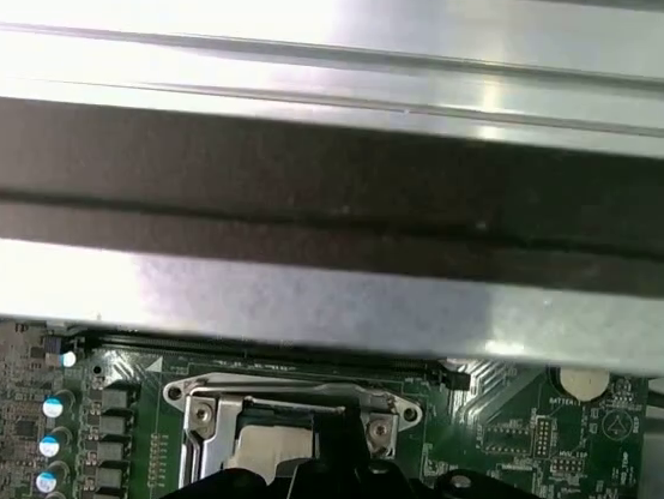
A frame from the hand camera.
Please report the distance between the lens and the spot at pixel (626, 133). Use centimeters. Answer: approximately 22.4 cm
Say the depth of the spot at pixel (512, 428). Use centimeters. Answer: approximately 19.4 cm
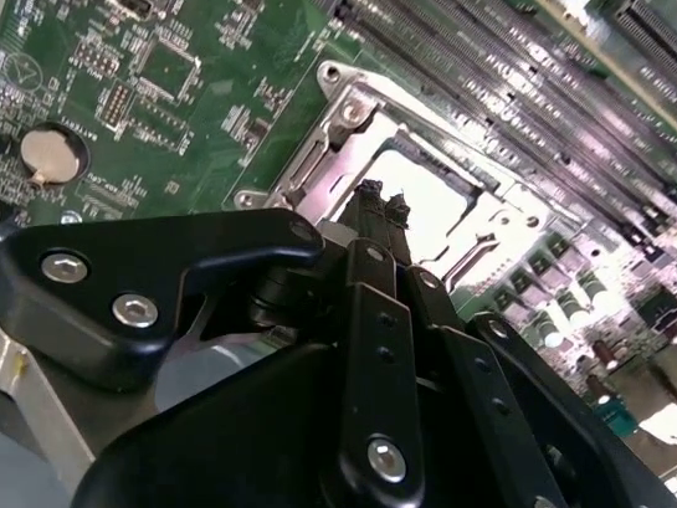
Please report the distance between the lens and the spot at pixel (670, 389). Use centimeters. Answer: approximately 20.9 cm
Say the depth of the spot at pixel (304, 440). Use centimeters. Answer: approximately 6.9 cm
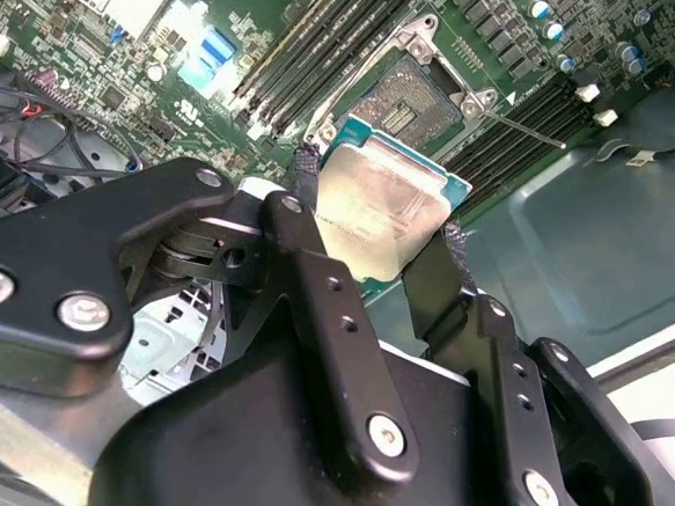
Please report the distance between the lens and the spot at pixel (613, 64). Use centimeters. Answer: approximately 25.3 cm
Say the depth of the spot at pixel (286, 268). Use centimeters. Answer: approximately 9.1 cm
